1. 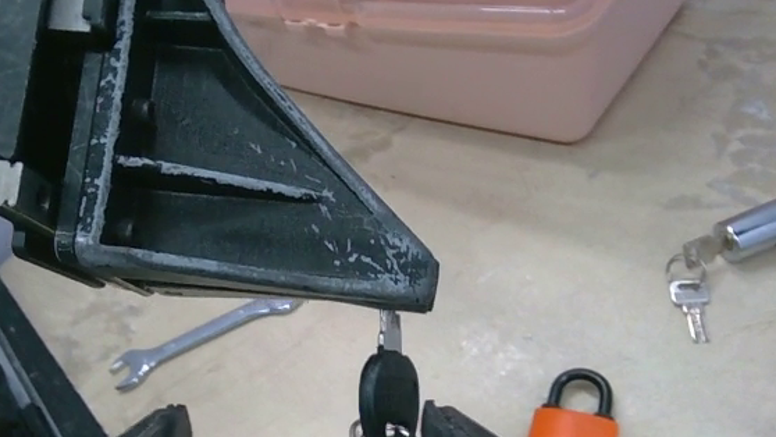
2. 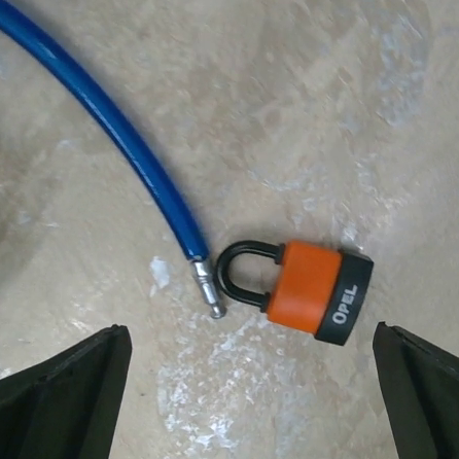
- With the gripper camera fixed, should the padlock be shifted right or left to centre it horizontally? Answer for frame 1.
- Left.
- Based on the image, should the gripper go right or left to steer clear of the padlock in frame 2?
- Left.
